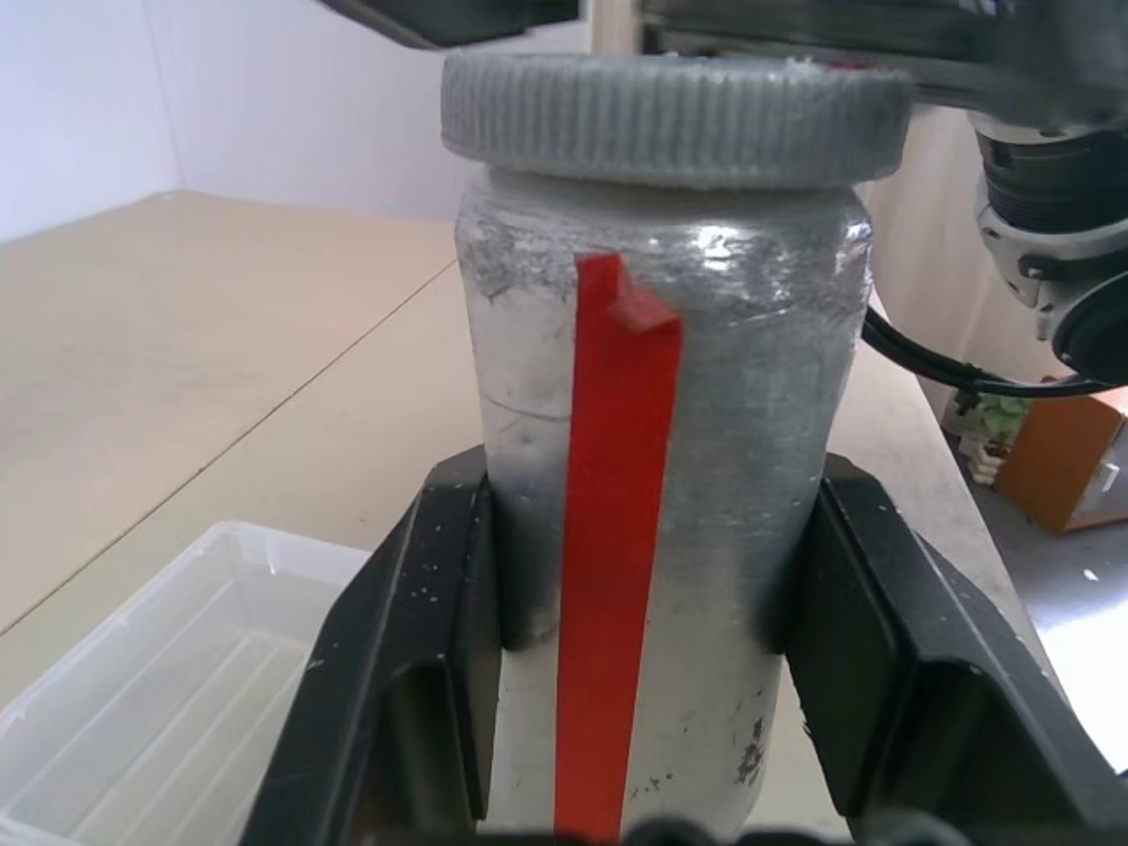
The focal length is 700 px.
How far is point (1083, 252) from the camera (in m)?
0.229
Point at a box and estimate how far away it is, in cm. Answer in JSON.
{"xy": [161, 670], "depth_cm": 22.3}
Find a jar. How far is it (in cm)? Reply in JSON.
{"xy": [661, 443], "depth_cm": 6.4}
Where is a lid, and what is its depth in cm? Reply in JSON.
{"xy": [670, 115], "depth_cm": 5.6}
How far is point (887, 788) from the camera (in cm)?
6.7
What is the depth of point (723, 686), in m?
0.082
